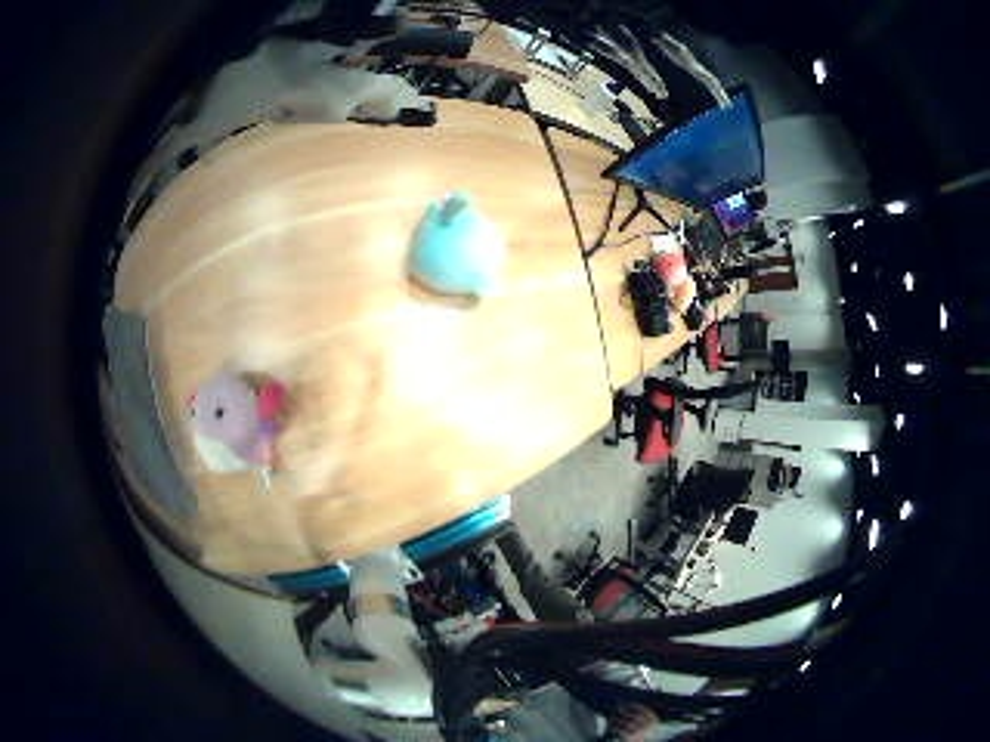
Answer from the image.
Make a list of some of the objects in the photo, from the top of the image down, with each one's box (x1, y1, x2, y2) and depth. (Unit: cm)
light blue plush toy: [408, 192, 507, 297], 23.8 cm
black electronic device: [684, 210, 730, 266], 90.1 cm
black electronic device: [625, 260, 671, 337], 57.7 cm
black electronic device: [684, 300, 705, 331], 76.9 cm
red office chair: [603, 377, 684, 464], 96.2 cm

